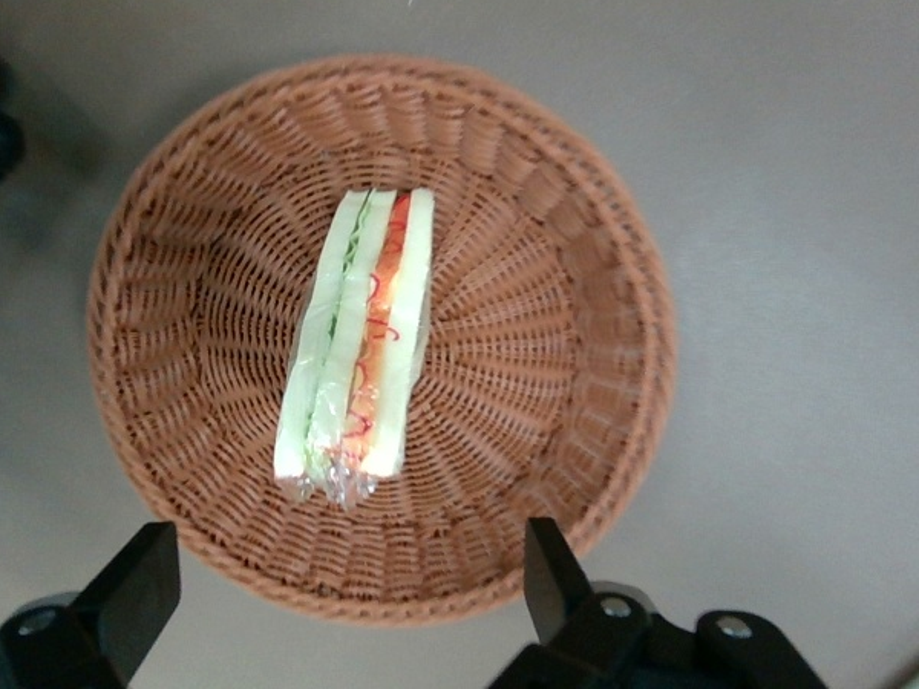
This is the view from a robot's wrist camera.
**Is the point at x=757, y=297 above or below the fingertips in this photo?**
above

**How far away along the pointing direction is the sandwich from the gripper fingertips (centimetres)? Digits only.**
9.0

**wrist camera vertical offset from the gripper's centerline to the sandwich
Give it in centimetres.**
3.1 up

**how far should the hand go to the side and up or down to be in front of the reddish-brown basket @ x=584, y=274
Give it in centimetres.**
9.2 to the right, 5.5 up

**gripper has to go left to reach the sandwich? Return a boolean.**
true

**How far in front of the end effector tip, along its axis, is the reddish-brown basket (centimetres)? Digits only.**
15.7

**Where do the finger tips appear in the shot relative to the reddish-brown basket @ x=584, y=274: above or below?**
below

